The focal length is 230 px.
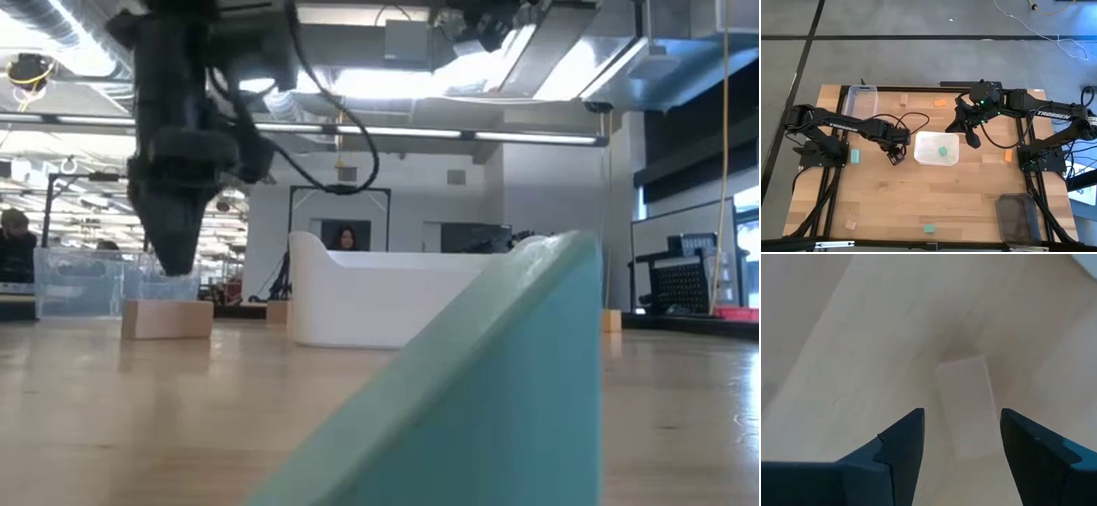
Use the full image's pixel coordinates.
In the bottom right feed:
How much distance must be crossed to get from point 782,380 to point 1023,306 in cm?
17.7

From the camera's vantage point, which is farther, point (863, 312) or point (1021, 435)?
point (863, 312)

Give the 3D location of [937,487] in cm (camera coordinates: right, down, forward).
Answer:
(0.7, 8.7, 18.1)

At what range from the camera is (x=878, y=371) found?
0.163 meters

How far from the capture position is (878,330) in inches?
6.16

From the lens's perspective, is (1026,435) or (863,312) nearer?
(1026,435)

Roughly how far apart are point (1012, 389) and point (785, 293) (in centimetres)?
16.8

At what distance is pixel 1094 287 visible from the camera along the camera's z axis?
14.3 centimetres

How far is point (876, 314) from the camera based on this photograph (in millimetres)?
154

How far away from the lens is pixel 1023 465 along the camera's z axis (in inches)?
3.12

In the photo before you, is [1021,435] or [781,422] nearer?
[1021,435]

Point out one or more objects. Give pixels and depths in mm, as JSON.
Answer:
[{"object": "pale wood block", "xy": [967, 409], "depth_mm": 144}]

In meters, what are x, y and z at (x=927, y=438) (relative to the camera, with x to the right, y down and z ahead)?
(-0.001, 0.044, 0.172)

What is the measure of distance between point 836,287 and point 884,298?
32 mm

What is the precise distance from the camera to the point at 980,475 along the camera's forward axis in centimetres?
17.7

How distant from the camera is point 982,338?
154 mm

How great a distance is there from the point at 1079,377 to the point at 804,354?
19.6cm

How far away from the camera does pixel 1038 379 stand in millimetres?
158
